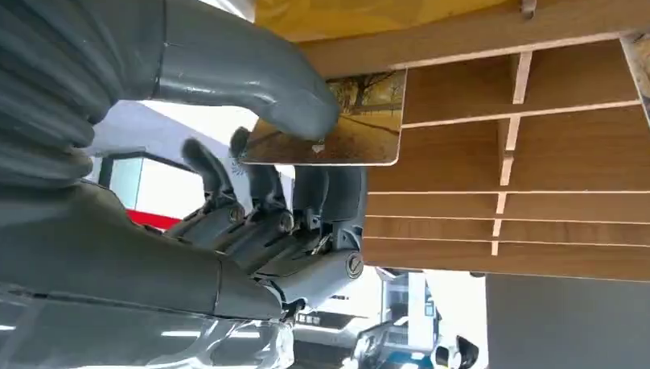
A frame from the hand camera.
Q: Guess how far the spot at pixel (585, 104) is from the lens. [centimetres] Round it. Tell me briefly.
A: Its depth is about 12 centimeters.
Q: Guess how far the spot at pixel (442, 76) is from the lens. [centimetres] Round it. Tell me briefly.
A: Its depth is about 15 centimeters.
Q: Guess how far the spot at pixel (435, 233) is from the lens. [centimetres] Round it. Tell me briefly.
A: Its depth is about 22 centimeters.
